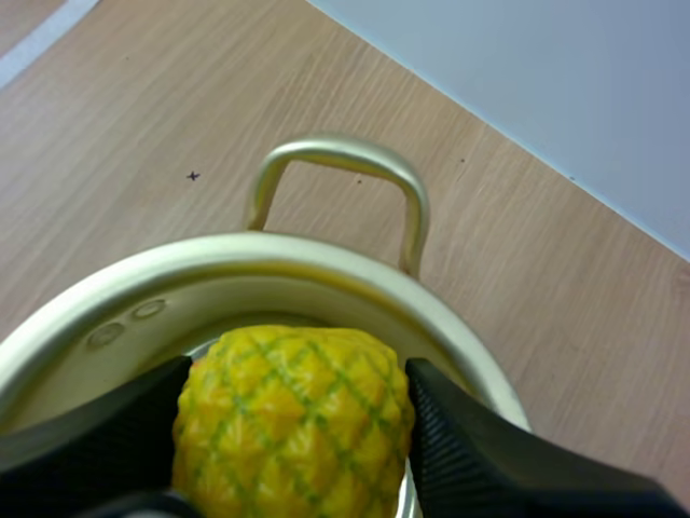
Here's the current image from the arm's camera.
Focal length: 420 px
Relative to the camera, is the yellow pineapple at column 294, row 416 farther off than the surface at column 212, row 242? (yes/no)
No.
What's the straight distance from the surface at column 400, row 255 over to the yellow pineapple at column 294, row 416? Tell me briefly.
~123 millimeters
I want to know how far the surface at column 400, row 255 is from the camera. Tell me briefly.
Roughly 197 millimeters from the viewpoint.
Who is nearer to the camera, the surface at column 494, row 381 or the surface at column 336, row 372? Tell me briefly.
Should be the surface at column 336, row 372.
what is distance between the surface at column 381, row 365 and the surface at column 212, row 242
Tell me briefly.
Roughly 59 millimeters in a straight line.
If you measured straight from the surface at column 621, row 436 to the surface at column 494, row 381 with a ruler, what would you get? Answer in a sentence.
I'd say 122 millimeters.
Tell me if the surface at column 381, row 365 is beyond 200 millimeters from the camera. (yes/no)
No.
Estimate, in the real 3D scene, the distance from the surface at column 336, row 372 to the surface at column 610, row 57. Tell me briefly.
About 261 millimeters.
